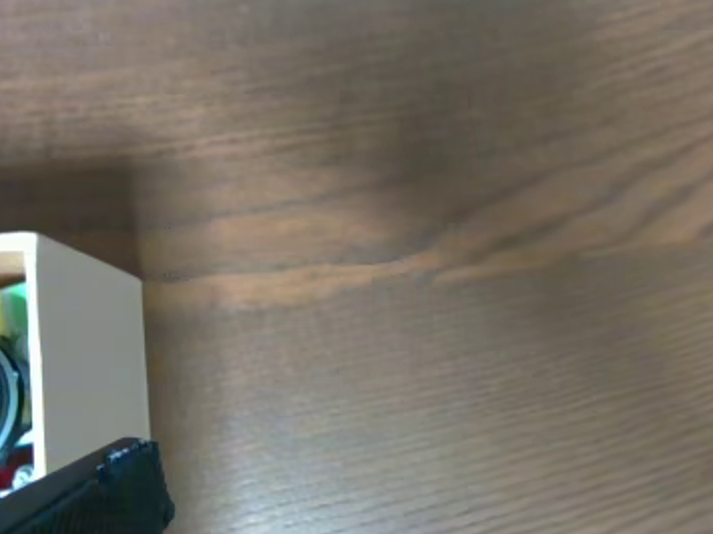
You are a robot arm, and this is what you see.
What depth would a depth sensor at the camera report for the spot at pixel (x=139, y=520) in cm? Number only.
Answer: 10.0
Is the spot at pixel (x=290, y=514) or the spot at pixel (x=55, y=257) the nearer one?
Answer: spot at pixel (x=55, y=257)
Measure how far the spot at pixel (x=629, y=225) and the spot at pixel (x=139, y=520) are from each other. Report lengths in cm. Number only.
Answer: 28.6
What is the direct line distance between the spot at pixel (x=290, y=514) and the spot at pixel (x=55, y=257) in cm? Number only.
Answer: 15.0
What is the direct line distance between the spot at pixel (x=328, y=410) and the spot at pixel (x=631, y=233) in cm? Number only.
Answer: 17.6
